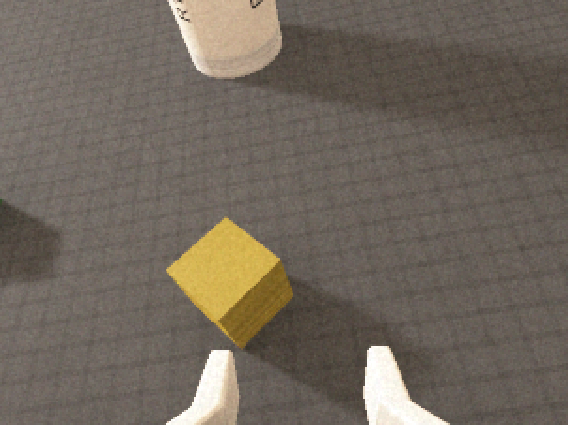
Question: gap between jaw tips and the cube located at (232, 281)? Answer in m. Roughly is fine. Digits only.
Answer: 0.05

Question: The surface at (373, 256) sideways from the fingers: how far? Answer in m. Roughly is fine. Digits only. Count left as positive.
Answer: -0.04

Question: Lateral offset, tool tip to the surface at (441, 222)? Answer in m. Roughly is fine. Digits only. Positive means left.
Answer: -0.07

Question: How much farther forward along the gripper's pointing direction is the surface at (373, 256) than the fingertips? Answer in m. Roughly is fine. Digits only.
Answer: 0.08

